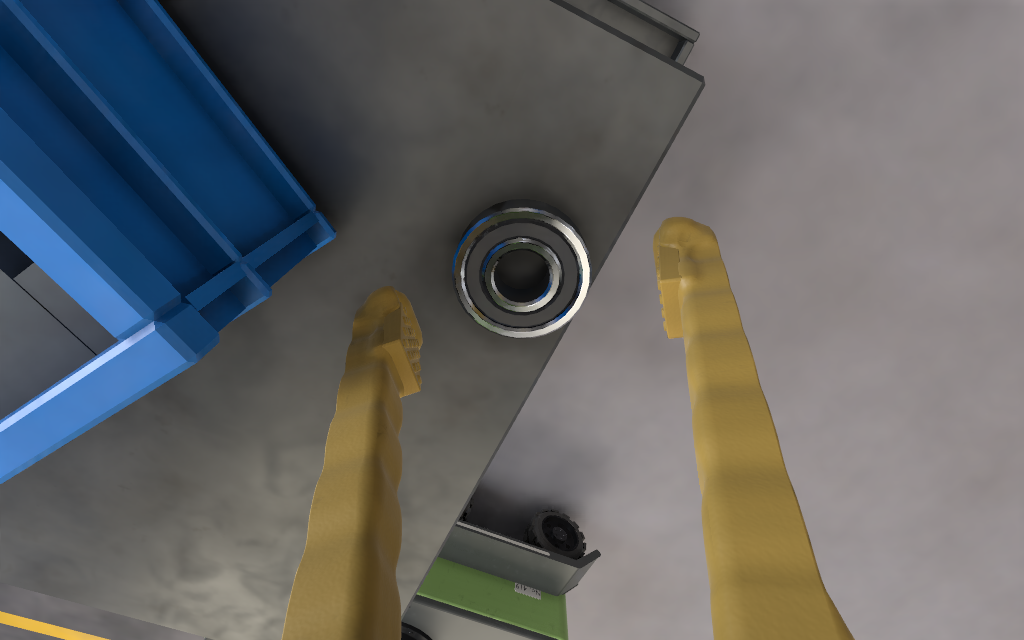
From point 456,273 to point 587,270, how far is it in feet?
0.16

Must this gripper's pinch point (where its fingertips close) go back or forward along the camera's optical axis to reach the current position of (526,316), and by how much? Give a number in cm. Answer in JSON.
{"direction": "forward", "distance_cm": 2.1}

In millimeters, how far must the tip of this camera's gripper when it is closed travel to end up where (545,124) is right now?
58

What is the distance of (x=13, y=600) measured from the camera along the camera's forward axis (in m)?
1.21

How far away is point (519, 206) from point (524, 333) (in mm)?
49

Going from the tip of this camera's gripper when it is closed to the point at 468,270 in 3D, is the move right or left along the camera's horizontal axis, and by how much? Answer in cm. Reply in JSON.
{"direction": "left", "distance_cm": 2.3}

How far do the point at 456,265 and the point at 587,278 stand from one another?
4.8 centimetres

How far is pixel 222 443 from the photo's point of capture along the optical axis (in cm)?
24.3

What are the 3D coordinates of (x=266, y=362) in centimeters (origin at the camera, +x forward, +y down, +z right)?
(22.2, 1.9, -10.8)

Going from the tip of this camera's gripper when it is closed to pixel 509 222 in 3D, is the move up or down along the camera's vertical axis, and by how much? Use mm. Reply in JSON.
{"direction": "up", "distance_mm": 23}

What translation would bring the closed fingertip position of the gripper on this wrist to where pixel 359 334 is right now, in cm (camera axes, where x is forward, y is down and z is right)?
(-1.7, 1.6, -5.4)

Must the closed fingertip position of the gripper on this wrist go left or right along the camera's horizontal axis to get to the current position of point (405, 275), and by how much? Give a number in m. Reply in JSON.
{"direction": "left", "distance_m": 0.050}

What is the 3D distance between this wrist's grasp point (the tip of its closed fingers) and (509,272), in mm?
30

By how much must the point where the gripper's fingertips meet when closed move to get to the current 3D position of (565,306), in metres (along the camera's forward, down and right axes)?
(0.019, 0.006, 0.014)

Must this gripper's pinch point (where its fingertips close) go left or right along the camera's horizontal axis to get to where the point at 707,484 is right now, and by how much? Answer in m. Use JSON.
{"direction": "right", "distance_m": 0.022}

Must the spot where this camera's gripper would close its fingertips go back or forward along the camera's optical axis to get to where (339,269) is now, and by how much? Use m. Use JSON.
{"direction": "forward", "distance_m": 0.029}

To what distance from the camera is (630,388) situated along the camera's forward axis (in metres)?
0.91

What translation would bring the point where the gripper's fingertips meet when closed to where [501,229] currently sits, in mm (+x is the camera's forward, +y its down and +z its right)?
(6, -21, -10)

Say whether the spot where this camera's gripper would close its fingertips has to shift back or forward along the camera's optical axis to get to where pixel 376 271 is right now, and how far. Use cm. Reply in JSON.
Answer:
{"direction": "forward", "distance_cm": 2.9}

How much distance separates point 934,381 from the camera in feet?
2.92
